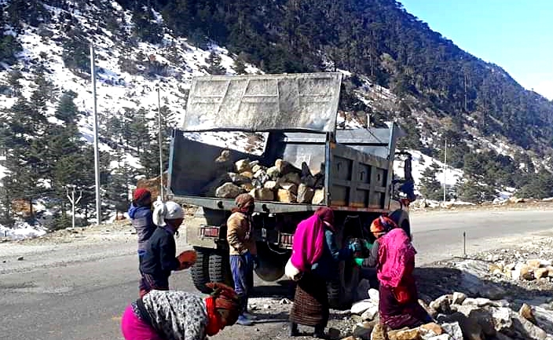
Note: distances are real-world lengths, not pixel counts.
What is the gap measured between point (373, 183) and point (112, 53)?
49.7m

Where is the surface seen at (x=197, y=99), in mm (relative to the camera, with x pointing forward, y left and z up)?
(8578, 1121, 1001)

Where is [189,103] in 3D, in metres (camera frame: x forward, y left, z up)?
(8.57, 1.23, 0.94)

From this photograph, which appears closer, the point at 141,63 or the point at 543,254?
the point at 543,254

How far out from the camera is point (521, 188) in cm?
5361

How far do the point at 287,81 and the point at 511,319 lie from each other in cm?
409

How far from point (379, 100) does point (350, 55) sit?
13969 millimetres

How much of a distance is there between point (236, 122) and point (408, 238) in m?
3.28

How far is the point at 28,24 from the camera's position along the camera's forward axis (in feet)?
179

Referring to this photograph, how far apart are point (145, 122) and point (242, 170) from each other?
3387cm

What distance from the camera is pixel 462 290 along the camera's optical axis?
9.08m

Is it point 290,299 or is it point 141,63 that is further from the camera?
point 141,63

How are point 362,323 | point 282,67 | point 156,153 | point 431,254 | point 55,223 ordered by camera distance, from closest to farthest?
point 362,323 → point 431,254 → point 55,223 → point 156,153 → point 282,67

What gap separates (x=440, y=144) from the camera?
205 feet

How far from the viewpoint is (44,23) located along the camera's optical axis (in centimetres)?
5568

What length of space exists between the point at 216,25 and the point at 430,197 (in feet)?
119

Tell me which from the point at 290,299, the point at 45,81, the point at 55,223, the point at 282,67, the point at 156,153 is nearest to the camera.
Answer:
the point at 290,299

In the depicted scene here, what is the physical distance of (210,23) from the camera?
6861 centimetres

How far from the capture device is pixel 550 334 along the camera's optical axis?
7.17m

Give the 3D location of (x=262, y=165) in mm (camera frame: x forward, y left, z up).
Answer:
(9012, 207, 69)

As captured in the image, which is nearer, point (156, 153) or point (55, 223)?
point (55, 223)

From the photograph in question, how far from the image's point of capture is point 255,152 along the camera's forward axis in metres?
9.89

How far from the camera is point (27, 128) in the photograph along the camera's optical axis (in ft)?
119
